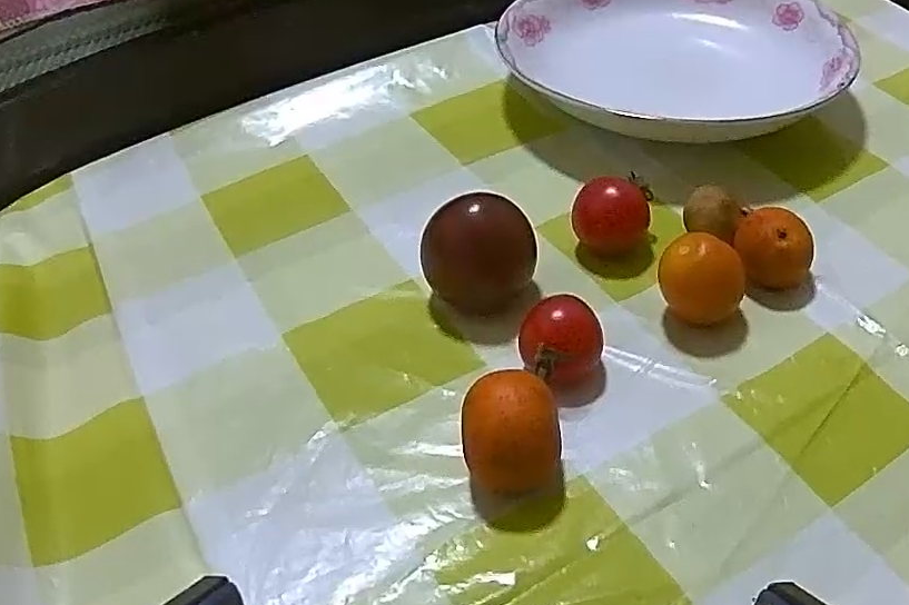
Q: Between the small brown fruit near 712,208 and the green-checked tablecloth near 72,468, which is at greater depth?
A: small brown fruit
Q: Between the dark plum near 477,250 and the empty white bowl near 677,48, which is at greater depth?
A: empty white bowl
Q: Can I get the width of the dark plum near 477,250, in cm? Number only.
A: 4.3
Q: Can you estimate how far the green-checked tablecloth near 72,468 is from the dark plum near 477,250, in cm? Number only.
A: 16.3
